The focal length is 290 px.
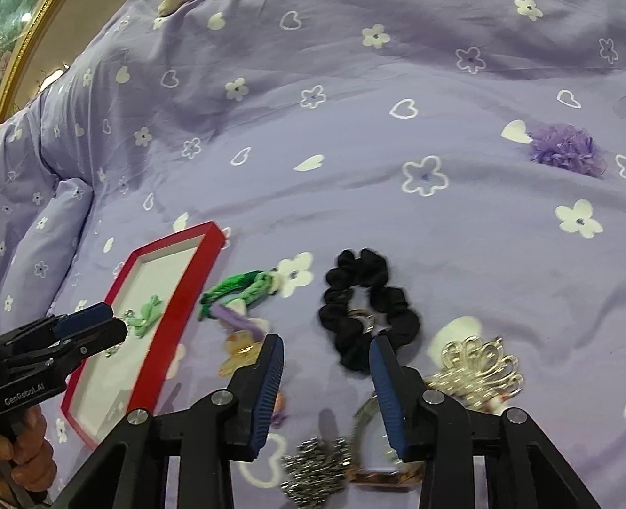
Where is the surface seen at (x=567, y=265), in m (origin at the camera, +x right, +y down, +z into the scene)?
(0.171, 0.005, 0.139)

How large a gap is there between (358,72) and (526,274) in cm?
36.6

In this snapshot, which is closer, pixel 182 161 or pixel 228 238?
pixel 228 238

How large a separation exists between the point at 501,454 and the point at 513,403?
8.6cm

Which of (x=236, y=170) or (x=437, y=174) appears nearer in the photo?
(x=437, y=174)

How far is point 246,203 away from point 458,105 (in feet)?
0.958

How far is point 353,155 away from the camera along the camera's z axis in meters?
0.307

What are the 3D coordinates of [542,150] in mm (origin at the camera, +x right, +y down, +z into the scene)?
(208, -98, 190)

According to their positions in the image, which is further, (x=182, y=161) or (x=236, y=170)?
(x=182, y=161)

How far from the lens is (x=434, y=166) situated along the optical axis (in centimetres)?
23.7

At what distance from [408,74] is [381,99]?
0.206 feet

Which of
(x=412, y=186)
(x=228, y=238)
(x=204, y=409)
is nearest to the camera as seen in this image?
(x=204, y=409)

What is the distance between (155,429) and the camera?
0.063 m

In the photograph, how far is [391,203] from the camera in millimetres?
242

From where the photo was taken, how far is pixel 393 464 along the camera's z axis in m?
0.120

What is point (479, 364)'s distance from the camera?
13.4 cm

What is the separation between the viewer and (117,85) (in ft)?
1.416

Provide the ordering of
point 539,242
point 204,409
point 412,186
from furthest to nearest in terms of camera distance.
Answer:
point 412,186
point 539,242
point 204,409

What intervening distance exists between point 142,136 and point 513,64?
0.673 m

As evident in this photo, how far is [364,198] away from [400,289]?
11.7cm

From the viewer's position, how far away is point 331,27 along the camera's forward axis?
35.1 cm

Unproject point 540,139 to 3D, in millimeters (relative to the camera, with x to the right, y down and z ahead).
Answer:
(209, -111, 192)

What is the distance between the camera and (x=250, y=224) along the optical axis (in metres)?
0.322
